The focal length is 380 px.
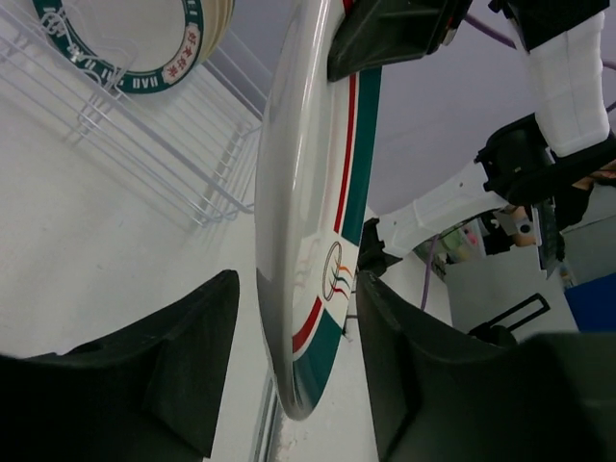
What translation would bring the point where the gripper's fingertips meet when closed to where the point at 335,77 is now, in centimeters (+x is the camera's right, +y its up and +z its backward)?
(1.7, 9.0, -2.4)

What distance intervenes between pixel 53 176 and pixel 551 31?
0.504 meters

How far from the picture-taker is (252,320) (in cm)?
55.6

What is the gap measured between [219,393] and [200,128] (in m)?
0.580

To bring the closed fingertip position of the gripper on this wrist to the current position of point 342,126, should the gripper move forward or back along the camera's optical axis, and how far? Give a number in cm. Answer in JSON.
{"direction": "forward", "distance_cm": 7.2}

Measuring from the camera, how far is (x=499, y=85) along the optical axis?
28.98 inches

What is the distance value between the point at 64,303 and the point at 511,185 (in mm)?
533

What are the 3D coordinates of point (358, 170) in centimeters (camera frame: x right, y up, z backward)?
(3.1, 4.3, -24.6)

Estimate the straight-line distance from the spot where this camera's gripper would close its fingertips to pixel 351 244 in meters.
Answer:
0.098

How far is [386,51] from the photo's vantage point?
195 mm

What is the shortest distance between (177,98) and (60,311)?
15.42 inches

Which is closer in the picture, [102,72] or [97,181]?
[97,181]

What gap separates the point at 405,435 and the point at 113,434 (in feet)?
0.184

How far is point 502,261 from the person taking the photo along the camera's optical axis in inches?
96.72

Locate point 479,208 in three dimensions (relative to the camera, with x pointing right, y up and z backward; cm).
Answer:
(24.1, 3.9, -53.4)

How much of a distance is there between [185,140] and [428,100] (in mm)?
495

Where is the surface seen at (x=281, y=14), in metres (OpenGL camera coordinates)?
(-0.053, 0.403, -0.679)

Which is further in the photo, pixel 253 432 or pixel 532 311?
pixel 532 311

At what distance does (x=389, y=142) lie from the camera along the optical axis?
856mm

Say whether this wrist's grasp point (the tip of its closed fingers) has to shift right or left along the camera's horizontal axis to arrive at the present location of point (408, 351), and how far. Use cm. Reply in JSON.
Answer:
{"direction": "right", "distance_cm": 2.5}

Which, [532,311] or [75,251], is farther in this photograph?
[532,311]

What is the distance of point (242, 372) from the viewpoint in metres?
0.506

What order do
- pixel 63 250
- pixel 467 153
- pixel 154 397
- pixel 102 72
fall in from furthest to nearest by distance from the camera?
pixel 467 153 > pixel 102 72 > pixel 63 250 > pixel 154 397

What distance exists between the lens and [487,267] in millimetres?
2516

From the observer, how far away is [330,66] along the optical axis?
0.169 meters

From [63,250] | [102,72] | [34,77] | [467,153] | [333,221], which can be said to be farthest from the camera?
[467,153]

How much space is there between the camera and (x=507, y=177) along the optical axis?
479mm
